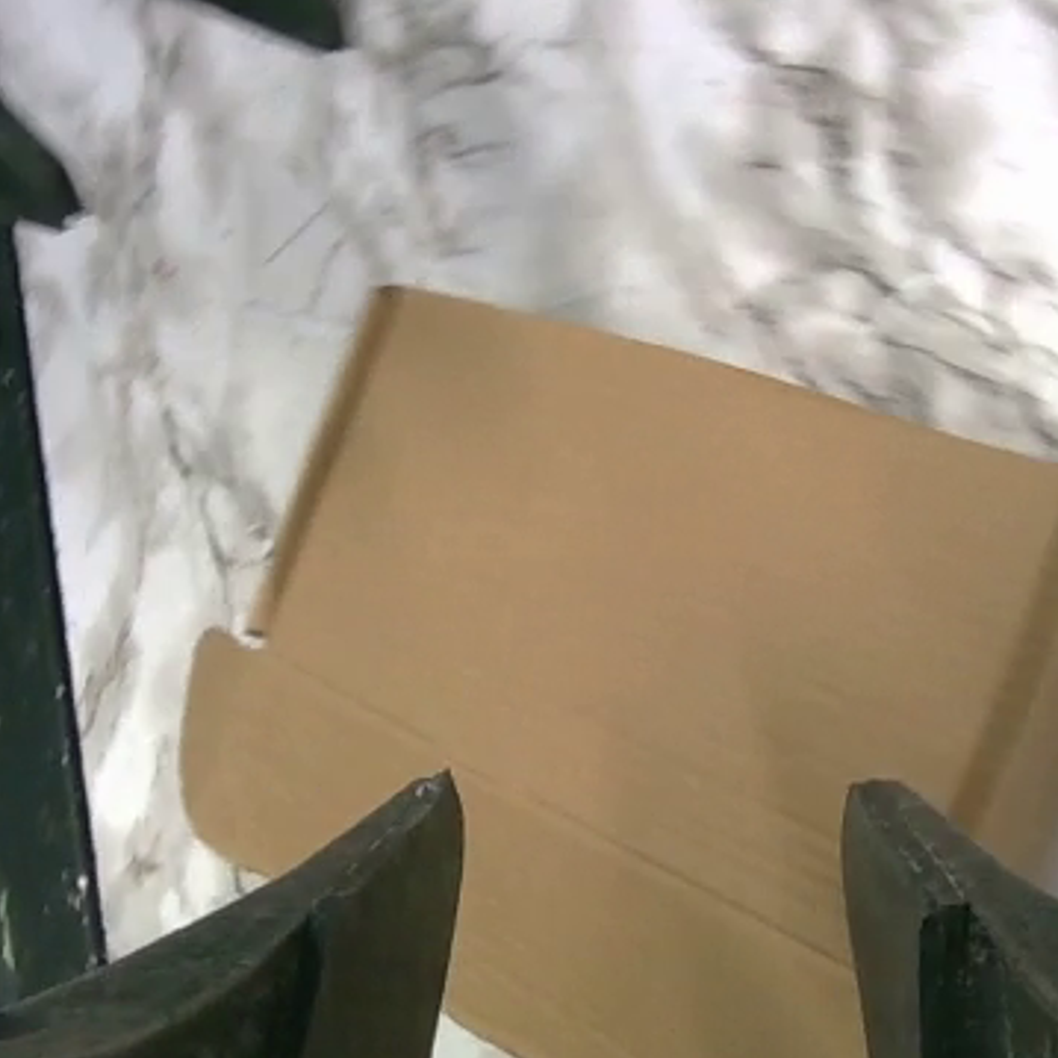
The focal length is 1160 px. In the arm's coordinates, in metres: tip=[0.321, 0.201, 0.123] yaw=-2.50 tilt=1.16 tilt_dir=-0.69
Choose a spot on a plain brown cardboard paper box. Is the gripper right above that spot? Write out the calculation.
Plain brown cardboard paper box: at (670, 593)
Going straight down, the gripper lands at: (819, 826)
Gap right in the image ≈ -0.029 m
Gap up in the image ≈ 0.045 m
Image right, in the arm's axes = (cos(yaw), sin(yaw)) = (cos(-2.50), sin(-2.50)) = (-0.801, -0.598)
Image up, in the arm's axes = (-sin(yaw), cos(yaw)) = (0.598, -0.801)
Move = gap right × image right + gap up × image up = -0.029 × (-0.801, -0.598) + 0.045 × (0.598, -0.801) = (0.050, -0.019) m
Goal = tip + move = (0.321, 0.201) + (0.050, -0.019) = (0.371, 0.182) m
Length of the move = √(0.050² + (-0.019)²) = 0.053 m
Lined up (within 0.02 m)? 0.053 ≥ 0.02, so no
